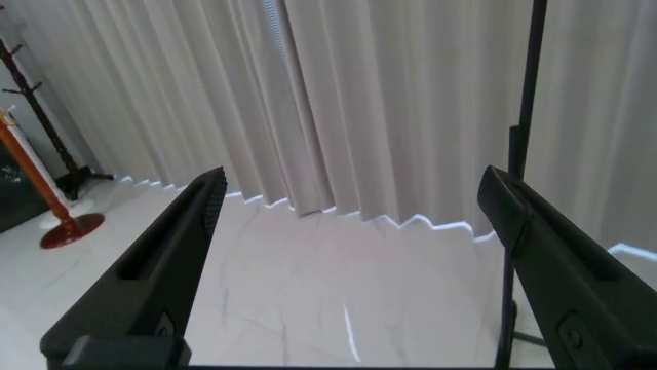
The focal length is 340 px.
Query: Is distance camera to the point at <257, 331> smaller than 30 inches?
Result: no
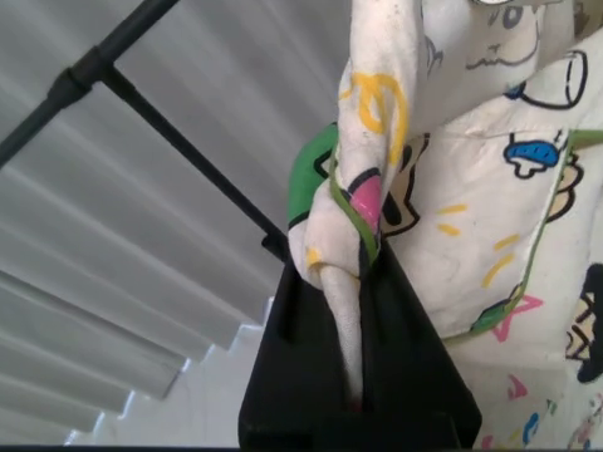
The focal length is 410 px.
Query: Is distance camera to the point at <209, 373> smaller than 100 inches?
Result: yes
